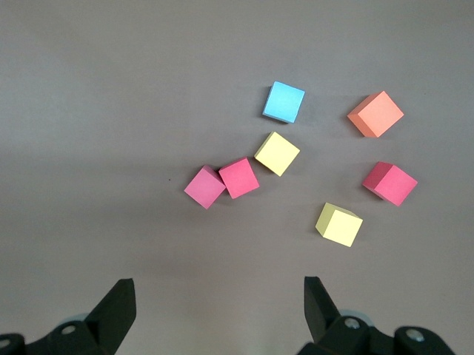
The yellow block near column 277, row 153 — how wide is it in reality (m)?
Approx. 0.064 meters.
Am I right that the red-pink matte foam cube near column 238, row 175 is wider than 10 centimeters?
No.
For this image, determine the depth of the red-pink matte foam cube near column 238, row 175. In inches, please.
Approx. 21.7 inches.
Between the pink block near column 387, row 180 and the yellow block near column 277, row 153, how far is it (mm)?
Approx. 221 millimeters.
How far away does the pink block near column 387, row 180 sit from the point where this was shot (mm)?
Approx. 550 millimeters.
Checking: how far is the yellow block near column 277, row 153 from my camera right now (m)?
Approx. 0.545 meters.
